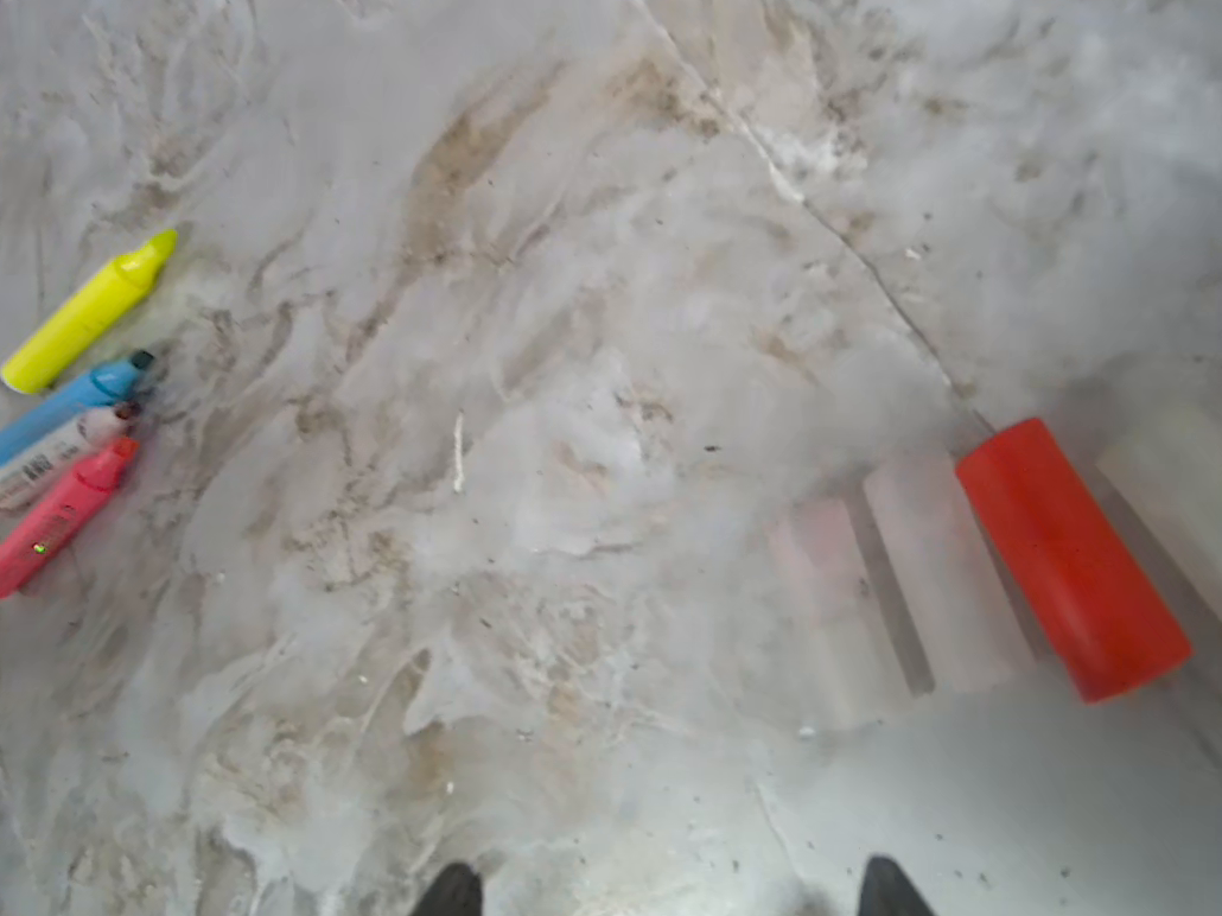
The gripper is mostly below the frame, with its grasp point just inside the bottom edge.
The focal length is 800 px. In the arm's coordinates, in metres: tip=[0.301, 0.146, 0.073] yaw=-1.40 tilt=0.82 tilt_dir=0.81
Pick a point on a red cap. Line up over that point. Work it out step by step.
Red cap: pixel (1070, 557)
Going straight down, the gripper lands at: (849, 801)
Error right in the image ≈ 0.040 m
Error up in the image ≈ 0.040 m
Image right, in the arm's axes = (cos(yaw), sin(yaw)) = (cos(-1.40), sin(-1.40)) = (0.170, -0.985)
Image up, in the arm's axes = (-sin(yaw), cos(yaw)) = (0.985, 0.170)
Move = error right × image right + error up × image up = 0.040 × (0.170, -0.985) + 0.040 × (0.985, 0.170) = (0.046, -0.033) m
Target = tip + move = (0.301, 0.146) + (0.046, -0.033) = (0.347, 0.113) m
Length of the move = √(0.046² + (-0.033)²) = 0.057 m
Lined up before the move (within 0.02 m)? 0.057 ≥ 0.02, so no
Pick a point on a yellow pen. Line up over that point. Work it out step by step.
Yellow pen: pixel (88, 311)
Going straight down, the gripper lands at: (849, 801)
Error right in the image ≈ -0.286 m
Error up in the image ≈ 0.130 m
Image right, in the arm's axes = (cos(yaw), sin(yaw)) = (cos(-1.40), sin(-1.40)) = (0.170, -0.985)
Image up, in the arm's axes = (-sin(yaw), cos(yaw)) = (0.985, 0.170)
Move = error right × image right + error up × image up = -0.286 × (0.170, -0.985) + 0.130 × (0.985, 0.170) = (0.079, 0.304) m
Target = tip + move = (0.301, 0.146) + (0.079, 0.304) = (0.380, 0.450) m
Length of the move = √(0.079² + 0.304²) = 0.314 m
Lined up before the move (within 0.02 m)? 0.314 ≥ 0.02, so no
